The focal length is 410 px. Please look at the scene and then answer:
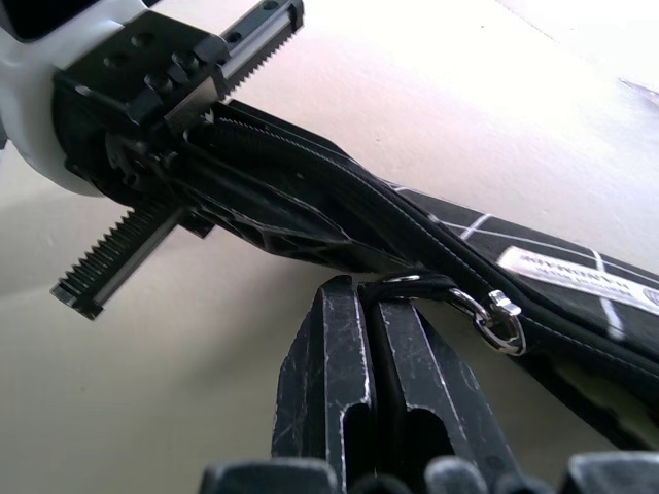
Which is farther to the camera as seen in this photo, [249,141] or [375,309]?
[249,141]

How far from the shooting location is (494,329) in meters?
0.084

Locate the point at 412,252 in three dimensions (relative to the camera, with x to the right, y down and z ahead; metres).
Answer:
(0.020, 0.001, 0.093)

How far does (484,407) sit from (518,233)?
0.064 m

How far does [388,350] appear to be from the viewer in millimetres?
67

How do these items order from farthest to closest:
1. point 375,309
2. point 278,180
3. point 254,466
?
point 278,180 → point 375,309 → point 254,466

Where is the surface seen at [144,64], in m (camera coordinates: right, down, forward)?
(-0.045, -0.046, 0.102)

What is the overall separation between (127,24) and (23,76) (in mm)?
29

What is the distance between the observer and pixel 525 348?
8.1 centimetres

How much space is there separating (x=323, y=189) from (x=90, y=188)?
80 millimetres

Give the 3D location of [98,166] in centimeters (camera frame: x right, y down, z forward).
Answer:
(-6.4, -2.3, 11.5)

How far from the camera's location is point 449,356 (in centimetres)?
6.8

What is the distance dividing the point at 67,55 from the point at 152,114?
0.096 ft

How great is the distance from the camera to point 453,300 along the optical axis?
82mm

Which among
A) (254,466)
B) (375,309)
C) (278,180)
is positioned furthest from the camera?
(278,180)

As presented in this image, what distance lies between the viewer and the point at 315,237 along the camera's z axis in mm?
99

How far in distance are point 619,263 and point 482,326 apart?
5.9cm

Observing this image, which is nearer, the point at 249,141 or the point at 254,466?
the point at 254,466

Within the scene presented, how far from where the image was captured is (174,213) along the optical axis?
0.397ft

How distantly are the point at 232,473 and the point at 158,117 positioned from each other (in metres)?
0.085

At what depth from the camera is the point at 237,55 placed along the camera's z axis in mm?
115

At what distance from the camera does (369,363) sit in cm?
6.3
